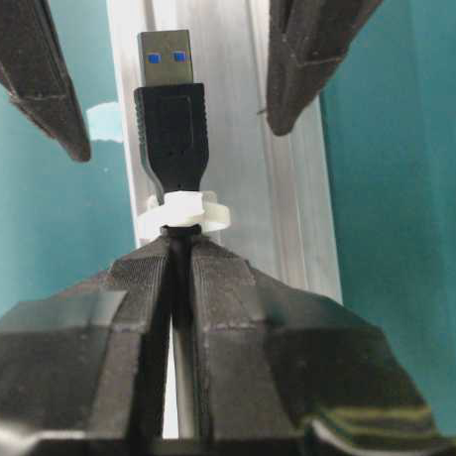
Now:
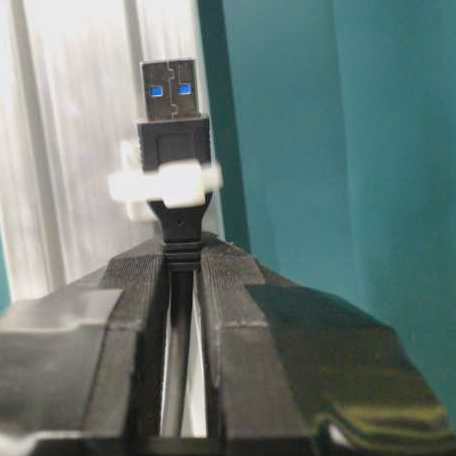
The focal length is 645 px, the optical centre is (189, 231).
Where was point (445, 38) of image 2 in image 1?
out of view
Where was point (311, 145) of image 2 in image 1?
out of view
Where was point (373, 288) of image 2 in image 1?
out of view
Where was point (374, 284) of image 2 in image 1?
out of view
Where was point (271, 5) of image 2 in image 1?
out of view
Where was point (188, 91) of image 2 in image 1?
moved
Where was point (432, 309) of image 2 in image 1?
out of view
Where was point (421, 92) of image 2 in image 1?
out of view
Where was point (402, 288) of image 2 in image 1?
out of view
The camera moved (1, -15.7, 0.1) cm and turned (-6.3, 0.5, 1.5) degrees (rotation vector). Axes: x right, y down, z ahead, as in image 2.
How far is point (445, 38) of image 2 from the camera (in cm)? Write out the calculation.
Same point in image 1: out of view, so can't triangulate
Estimated depth ≈ 20.0 cm
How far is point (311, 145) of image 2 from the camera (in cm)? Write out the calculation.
Same point in image 1: out of view, so can't triangulate
Estimated depth ≈ 20.0 cm
